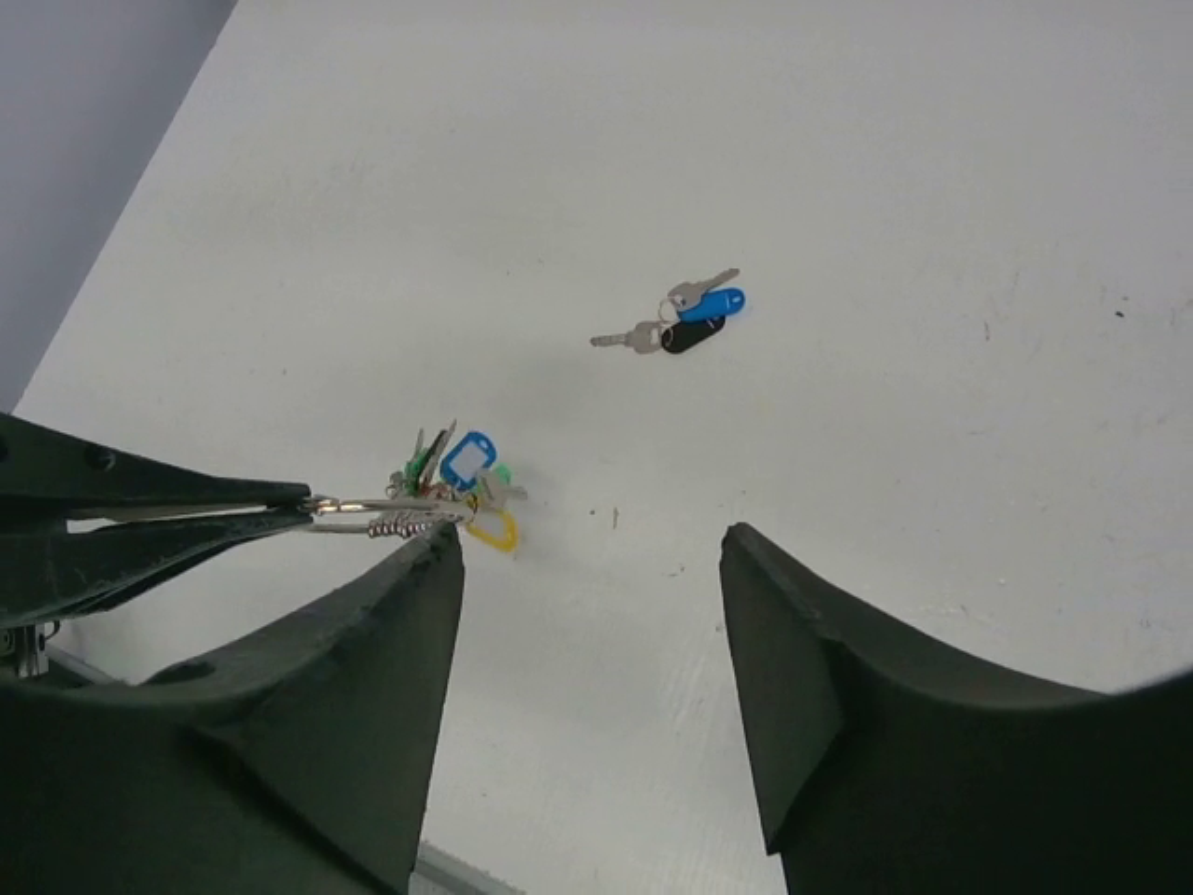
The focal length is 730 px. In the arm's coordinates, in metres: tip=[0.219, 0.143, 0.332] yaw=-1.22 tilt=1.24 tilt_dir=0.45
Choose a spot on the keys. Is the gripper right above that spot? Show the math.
Keys: pixel (683, 321)
Going straight down, the gripper lands at: (741, 654)
Offset right in the picture: about -0.028 m
Offset up in the picture: about 0.227 m
Picture right, in the arm's axes = (cos(yaw), sin(yaw)) = (cos(-1.22), sin(-1.22)) = (0.344, -0.939)
Picture up, in the arm's axes = (-sin(yaw), cos(yaw)) = (0.939, 0.344)
Move = offset right * picture right + offset up * picture up = -0.028 * (0.344, -0.939) + 0.227 * (0.939, 0.344) = (0.204, 0.104) m
Goal = tip + move = (0.219, 0.143) + (0.204, 0.104) = (0.423, 0.247) m
Distance to move = sqrt(0.204^2 + 0.104^2) = 0.229 m
Lined up (within 0.02 m)? 0.229 >= 0.02, so no
